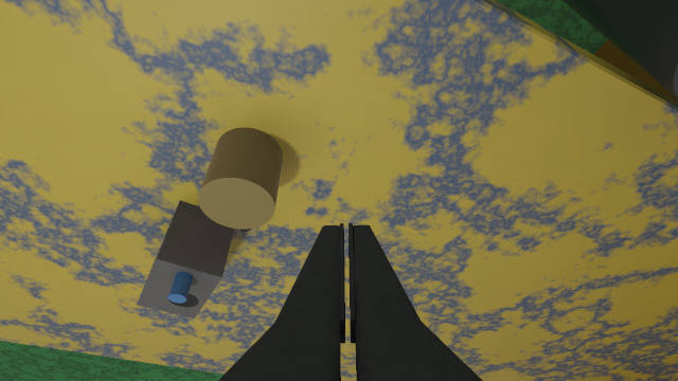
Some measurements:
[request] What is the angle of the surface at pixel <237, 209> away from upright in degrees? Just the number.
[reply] 90
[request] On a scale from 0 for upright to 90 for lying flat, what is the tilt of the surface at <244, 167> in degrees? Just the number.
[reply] 0
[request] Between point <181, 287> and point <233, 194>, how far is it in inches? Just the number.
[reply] 4.3
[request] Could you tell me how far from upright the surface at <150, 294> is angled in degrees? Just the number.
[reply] 90
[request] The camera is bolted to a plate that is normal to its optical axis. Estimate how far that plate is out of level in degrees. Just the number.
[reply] 45
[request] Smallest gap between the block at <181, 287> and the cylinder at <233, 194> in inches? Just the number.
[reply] 2.4
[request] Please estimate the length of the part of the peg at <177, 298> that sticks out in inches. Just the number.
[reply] 0.9
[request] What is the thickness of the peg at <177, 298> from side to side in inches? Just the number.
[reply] 0.6
